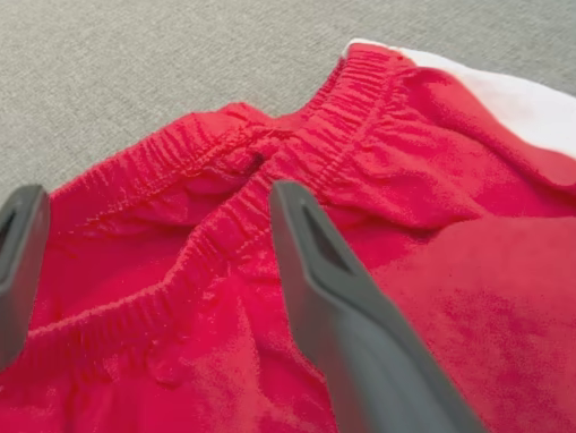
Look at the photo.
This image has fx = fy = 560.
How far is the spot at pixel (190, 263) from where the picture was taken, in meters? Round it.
0.17 meters
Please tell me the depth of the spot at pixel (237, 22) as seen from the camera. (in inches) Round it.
12 inches
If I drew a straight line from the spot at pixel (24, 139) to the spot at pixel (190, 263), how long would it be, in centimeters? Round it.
13 centimeters
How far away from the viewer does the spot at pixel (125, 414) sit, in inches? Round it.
6 inches
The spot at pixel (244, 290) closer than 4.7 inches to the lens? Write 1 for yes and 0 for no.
0
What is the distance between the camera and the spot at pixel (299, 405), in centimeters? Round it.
15 centimeters
